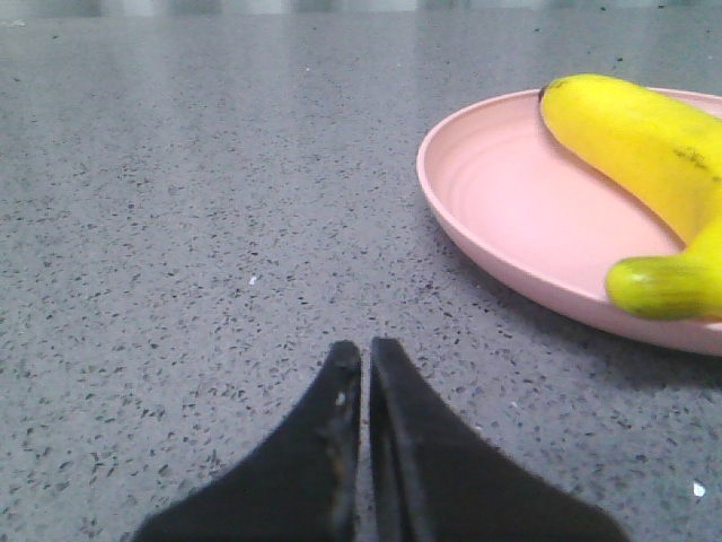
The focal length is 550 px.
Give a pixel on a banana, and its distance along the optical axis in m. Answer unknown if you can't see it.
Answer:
column 643, row 147, 0.236 metres
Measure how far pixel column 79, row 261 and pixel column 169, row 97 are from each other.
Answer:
roughly 0.203 metres
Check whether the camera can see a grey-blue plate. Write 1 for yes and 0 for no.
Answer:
0
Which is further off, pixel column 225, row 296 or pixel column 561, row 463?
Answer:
pixel column 225, row 296
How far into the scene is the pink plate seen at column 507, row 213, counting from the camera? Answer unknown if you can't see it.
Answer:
roughly 0.253 metres
